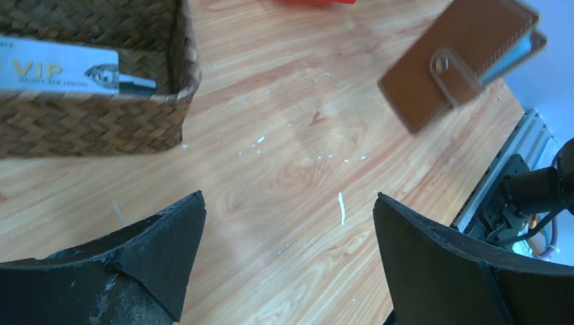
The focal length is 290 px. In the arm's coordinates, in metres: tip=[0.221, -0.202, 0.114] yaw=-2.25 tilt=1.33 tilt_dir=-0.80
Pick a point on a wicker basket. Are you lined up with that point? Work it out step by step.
Wicker basket: at (54, 123)
Spot straight below the gripper: (232, 233)
Offset right in the image ≈ -0.119 m
Offset up in the image ≈ 0.039 m
Image right, in the arm's axes = (cos(yaw), sin(yaw)) = (cos(-2.25), sin(-2.25)) = (-0.628, -0.778)
Image up, in the arm's axes = (-sin(yaw), cos(yaw)) = (0.778, -0.628)
Move = offset right * image right + offset up * image up = -0.119 * (-0.628, -0.778) + 0.039 * (0.778, -0.628) = (0.105, 0.068) m
Goal = tip + move = (0.221, -0.202) + (0.105, 0.068) = (0.326, -0.134) m
Length of the move = sqrt(0.105^2 + 0.068^2) = 0.125 m
Lined up (within 0.02 m)? 0.125 >= 0.02, so no
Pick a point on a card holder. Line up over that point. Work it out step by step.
Card holder: at (481, 38)
Spot straight below the gripper: (232, 233)
Offset right in the image ≈ 0.121 m
Offset up in the image ≈ 0.119 m
Image right, in the arm's axes = (cos(yaw), sin(yaw)) = (cos(-2.25), sin(-2.25)) = (-0.628, -0.778)
Image up, in the arm's axes = (-sin(yaw), cos(yaw)) = (0.778, -0.628)
Move = offset right * image right + offset up * image up = 0.121 * (-0.628, -0.778) + 0.119 * (0.778, -0.628) = (0.017, -0.169) m
Goal = tip + move = (0.221, -0.202) + (0.017, -0.169) = (0.238, -0.371) m
Length of the move = sqrt(0.017^2 + (-0.169)^2) = 0.170 m
Lined up to begin with (within 0.02 m)? 0.170 >= 0.02, so no
